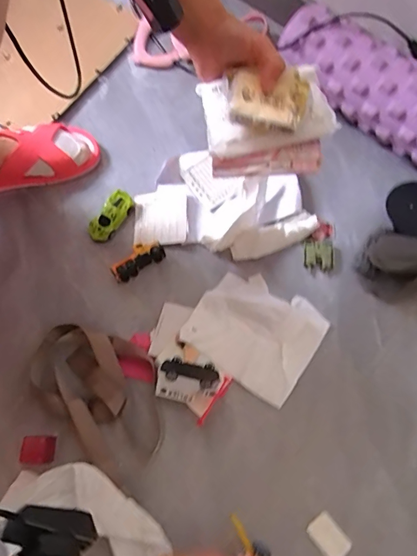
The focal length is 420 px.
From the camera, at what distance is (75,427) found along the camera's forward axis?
0.524 meters

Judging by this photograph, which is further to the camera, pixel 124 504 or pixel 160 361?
pixel 160 361

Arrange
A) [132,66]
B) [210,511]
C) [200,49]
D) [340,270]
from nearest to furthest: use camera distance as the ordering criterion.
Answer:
[200,49] < [210,511] < [340,270] < [132,66]

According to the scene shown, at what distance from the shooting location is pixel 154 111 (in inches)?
26.76

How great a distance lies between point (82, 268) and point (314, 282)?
0.325m

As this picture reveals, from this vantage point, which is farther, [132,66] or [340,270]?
[132,66]

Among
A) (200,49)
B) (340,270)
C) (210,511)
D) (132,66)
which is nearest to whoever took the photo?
(200,49)

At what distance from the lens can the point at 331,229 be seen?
0.598m

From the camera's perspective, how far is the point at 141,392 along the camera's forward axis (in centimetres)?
54.3

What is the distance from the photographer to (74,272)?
1.963 ft

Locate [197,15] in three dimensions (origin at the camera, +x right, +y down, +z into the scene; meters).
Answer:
(-0.011, -0.263, 0.423)

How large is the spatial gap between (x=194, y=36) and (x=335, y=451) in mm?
495

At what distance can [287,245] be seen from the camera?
594 mm

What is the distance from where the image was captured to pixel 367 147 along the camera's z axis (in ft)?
2.062

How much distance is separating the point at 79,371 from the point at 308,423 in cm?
30.3

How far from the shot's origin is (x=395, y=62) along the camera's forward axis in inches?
21.79

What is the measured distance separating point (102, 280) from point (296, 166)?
311 mm

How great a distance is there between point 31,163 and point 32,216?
77mm

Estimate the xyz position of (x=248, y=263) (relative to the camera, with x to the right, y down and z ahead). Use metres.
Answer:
(0.056, -0.020, 0.592)

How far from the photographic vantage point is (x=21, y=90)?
2.319 feet

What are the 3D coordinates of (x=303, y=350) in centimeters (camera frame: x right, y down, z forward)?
(12.1, 9.2, 53.8)

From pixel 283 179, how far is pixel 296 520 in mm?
438

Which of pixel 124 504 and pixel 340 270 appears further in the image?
pixel 340 270
